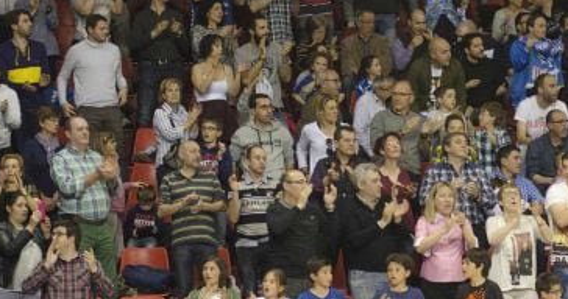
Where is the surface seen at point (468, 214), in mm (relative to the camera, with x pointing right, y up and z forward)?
(1558, -547, 15442)

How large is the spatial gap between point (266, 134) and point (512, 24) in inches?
162

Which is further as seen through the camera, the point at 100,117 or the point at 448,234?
the point at 100,117

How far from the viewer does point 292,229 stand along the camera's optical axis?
1473cm

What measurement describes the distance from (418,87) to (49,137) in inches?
140

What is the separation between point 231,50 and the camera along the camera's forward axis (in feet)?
59.3

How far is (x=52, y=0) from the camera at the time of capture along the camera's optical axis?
19238mm

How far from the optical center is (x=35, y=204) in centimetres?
1499

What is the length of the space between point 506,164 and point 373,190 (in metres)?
1.52

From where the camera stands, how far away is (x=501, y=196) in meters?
14.7

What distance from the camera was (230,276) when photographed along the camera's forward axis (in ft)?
46.4

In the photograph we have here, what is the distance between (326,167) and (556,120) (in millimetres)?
2209

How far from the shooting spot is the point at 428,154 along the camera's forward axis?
16.4m

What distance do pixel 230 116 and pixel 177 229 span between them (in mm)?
2306

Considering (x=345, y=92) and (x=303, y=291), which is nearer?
(x=303, y=291)

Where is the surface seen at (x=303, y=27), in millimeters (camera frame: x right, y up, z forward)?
(203, 1277, 19141)

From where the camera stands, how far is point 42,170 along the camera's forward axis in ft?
53.7

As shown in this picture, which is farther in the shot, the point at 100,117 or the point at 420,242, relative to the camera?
the point at 100,117

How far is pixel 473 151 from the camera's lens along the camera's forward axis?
16104mm

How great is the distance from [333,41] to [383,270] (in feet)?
15.0

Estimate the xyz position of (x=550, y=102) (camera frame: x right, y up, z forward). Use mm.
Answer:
(2475, 442, 16981)
